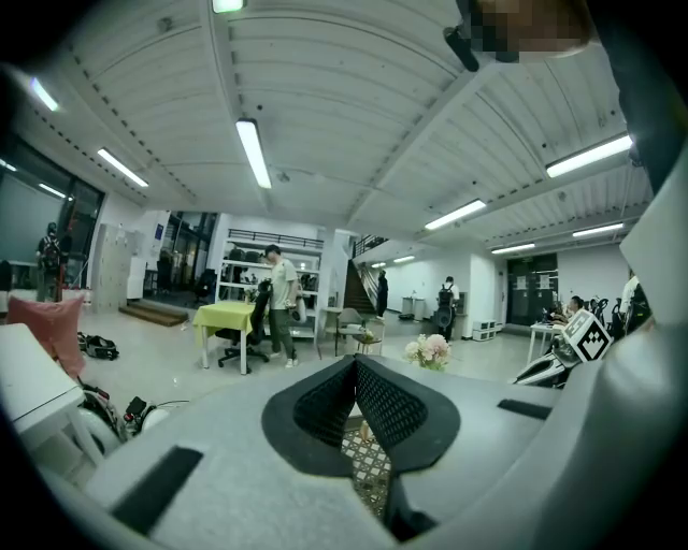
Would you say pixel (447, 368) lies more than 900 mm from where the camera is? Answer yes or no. Yes.
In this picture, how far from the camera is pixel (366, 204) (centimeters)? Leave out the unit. 277.1
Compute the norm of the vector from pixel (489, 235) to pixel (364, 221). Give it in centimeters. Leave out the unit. 342.1
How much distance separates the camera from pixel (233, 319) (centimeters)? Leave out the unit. 150.4
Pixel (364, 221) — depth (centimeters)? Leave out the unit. 392.4
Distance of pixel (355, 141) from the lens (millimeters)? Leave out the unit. 1613
